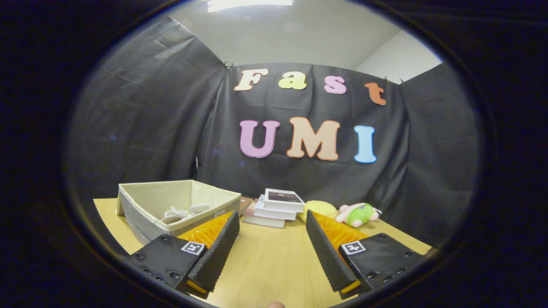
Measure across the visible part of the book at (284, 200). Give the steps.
Actual span ≈ 16.7 cm
Endpoints: (264, 198), (304, 203)
Span in pixels = sqrt((304 - 264)^2 + (203 - 198)^2) = 40 px
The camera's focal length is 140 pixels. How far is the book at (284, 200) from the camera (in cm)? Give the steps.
Depth = focal length * actual span / span in pixels = 140 * 16.7 / 40 = 58.5 cm
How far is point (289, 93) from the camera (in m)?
0.971
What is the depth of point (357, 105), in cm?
88.7
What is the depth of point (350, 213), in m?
0.512
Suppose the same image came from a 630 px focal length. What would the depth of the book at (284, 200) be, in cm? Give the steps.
Depth = focal length * actual span / span in pixels = 630 * 16.7 / 40 = 263.0 cm
